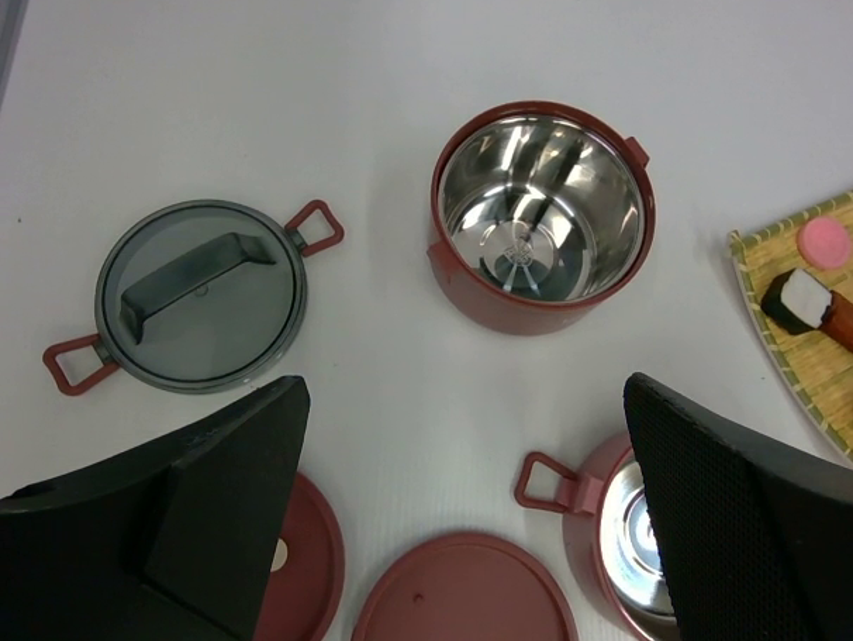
teleop check: sideways distance from claw to the round grey lid @ x=201, y=289? Measure in metres. Reply in plain English.
It's 0.183 m left.

Would the round grey lid @ x=201, y=289 remain out ahead of the end effector after it moves 0.09 m forward? Yes or no?
yes

